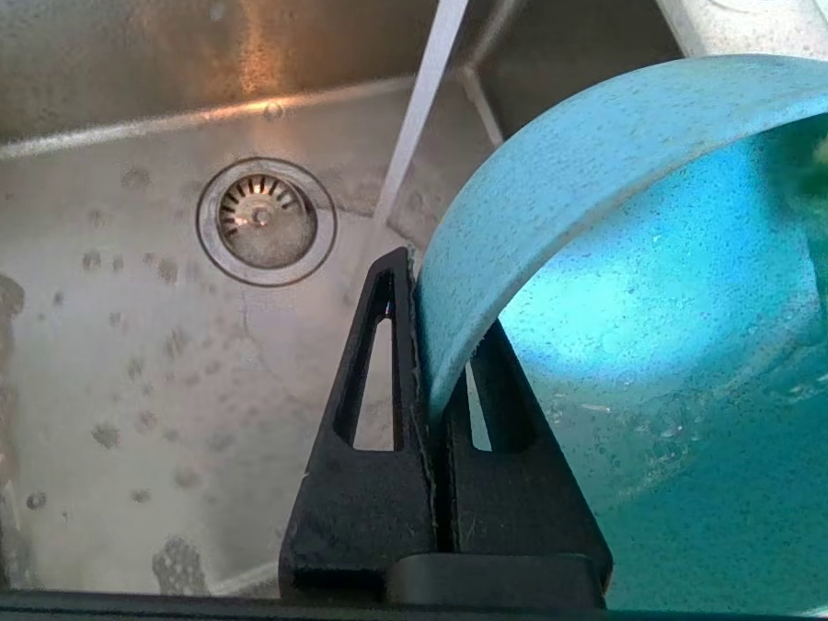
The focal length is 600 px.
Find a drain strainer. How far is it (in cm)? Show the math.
Pixel: (264, 210)
Endpoints: (198, 222), (335, 222)
Apparent span = 335 - 198 = 137 px
Actual span ≈ 12.3 cm
Distance = focal length * actual span / apparent span = 600 * 12.3 / 137 = 53.9 cm
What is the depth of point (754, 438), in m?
0.152
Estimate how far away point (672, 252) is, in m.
0.152
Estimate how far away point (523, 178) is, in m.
0.106
